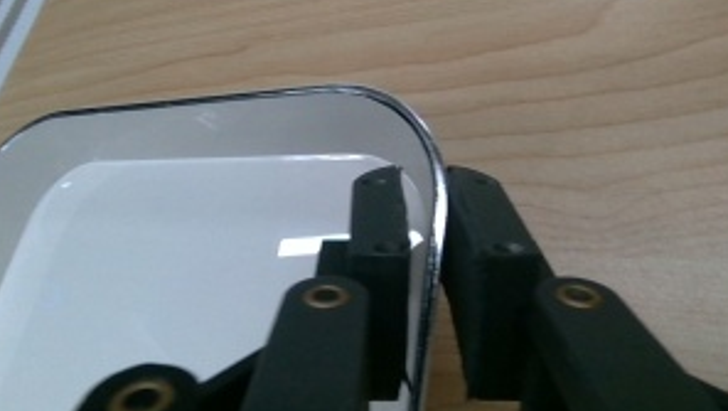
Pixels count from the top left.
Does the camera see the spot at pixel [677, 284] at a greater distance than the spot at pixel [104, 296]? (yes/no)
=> no
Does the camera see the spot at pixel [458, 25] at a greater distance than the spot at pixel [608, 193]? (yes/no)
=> yes
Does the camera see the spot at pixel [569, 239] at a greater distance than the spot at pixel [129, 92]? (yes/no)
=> no
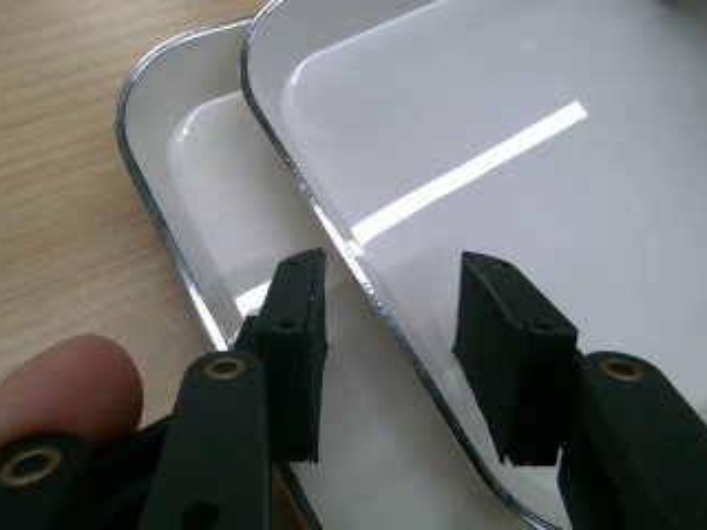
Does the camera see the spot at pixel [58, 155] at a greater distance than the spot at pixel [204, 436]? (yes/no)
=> yes
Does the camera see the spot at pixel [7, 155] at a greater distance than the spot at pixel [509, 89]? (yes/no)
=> no
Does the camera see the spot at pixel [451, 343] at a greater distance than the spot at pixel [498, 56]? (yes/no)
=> no
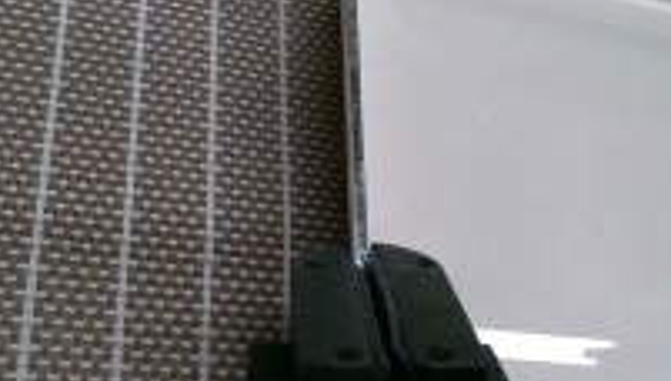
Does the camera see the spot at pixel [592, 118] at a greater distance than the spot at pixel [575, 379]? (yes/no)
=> yes
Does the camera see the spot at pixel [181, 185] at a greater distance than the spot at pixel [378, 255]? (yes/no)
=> yes
